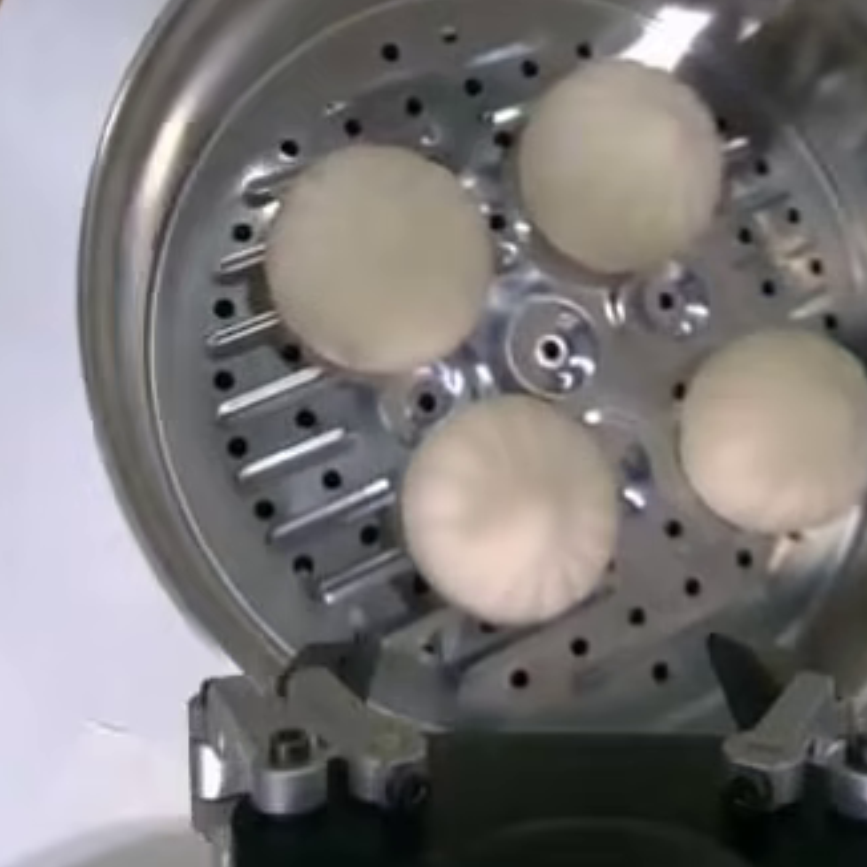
Question: How far do you reckon the steamer at (152, 168) is from the baozi at (506, 503)?
Answer: Roughly 0.143m.

Question: Give me the width of the baozi at (506, 503), please.
Answer: Roughly 0.068m.

Question: Where along the depth axis is the steamer at (152, 168), counting from the camera?
Answer: Roughly 0.252m.

